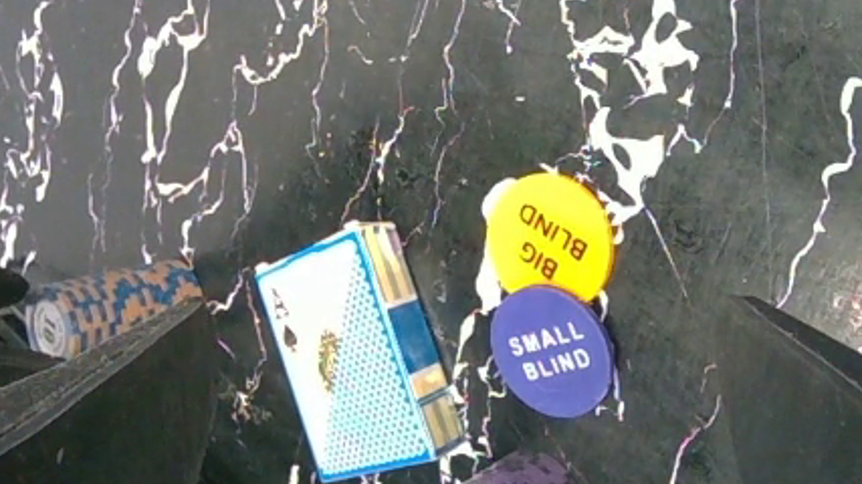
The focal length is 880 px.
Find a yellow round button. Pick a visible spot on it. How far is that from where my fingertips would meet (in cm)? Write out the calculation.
Where the fingertips would meet: at (433, 300), depth ≈ 14.9 cm
Yellow round button: at (552, 236), depth ≈ 29.8 cm
Forward = object depth − fingertip depth = 29.8 − 14.9 = 14.9 cm
Right of the fingertips ≈ 3.2 cm
Down from the fingertips ≈ -0.4 cm
Total distance = √(forward² + right² + down²) = √(14.9² + 3.2² + (-0.4)²) = 15.2 cm
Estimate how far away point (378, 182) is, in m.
0.347
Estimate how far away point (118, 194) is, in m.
0.455
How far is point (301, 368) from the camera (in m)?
0.354
